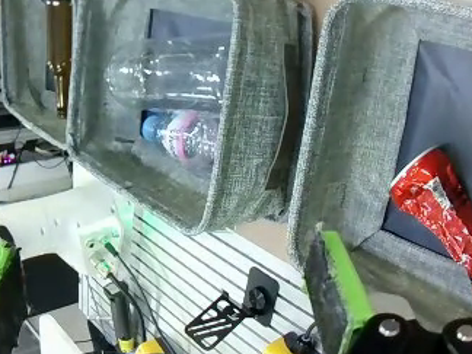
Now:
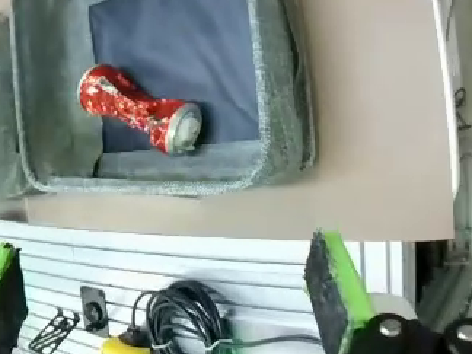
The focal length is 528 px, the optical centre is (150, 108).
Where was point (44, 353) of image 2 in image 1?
[204, 344]
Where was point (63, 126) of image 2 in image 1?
[338, 180]
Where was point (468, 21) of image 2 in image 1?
out of view
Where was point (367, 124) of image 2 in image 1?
out of view
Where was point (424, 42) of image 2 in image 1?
out of view
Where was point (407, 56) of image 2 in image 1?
out of view
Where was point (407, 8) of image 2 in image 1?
out of view
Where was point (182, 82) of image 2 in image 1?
out of view
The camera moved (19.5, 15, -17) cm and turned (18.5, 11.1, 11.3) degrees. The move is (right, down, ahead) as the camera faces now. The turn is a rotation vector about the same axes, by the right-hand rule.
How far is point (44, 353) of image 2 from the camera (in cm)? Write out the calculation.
In image 1: (204, 344)
Lens distortion: too large to triangulate
Estimated depth ~ 72.8 cm
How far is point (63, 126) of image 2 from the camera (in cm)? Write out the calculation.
In image 1: (338, 180)
Lens distortion: too large to triangulate
Estimated depth ~ 57.6 cm
